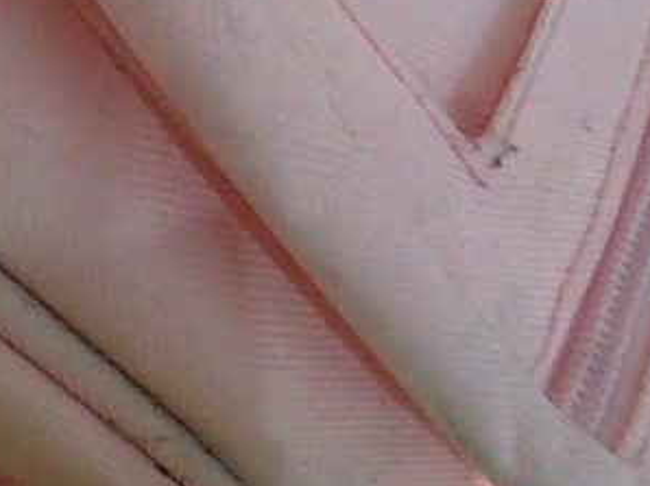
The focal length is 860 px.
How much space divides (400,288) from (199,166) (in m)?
0.026

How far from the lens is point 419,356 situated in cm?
9.9

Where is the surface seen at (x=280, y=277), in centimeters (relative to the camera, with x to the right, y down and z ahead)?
(-0.5, 0.4, 9.4)

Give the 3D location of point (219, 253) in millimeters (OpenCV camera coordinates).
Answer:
(-11, 1, 88)

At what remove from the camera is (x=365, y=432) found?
101 mm

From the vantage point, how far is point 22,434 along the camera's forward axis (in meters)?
0.075

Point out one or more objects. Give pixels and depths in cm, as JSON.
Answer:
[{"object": "student bag", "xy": [142, 70], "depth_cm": 8.2}]

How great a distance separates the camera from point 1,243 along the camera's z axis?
0.241ft

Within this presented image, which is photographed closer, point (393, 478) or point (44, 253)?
point (44, 253)

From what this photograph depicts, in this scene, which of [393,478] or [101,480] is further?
[393,478]

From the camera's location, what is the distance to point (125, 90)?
0.268 ft

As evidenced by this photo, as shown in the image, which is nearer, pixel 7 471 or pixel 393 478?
pixel 7 471

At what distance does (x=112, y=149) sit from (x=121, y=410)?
25 mm

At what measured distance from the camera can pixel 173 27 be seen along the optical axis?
0.259ft

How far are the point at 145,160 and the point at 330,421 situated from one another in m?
0.037

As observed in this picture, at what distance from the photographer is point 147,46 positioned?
79 mm

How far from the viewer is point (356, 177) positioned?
0.093 metres
